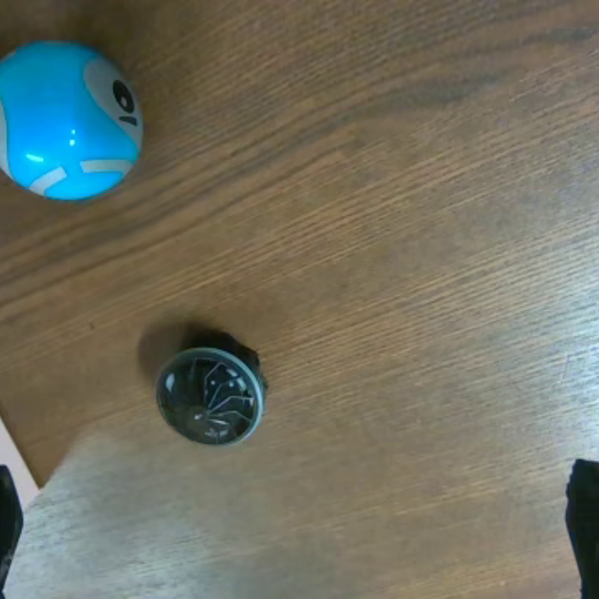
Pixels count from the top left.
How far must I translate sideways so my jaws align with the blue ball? Left: 0.079 m
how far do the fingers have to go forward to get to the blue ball Roughly 0.131 m
